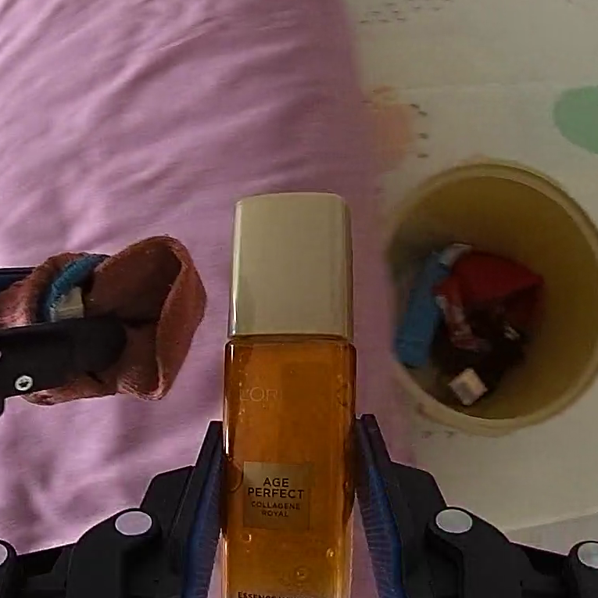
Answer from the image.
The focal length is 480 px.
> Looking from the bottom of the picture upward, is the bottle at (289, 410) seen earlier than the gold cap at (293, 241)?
yes
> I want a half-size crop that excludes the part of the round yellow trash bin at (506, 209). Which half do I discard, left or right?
right
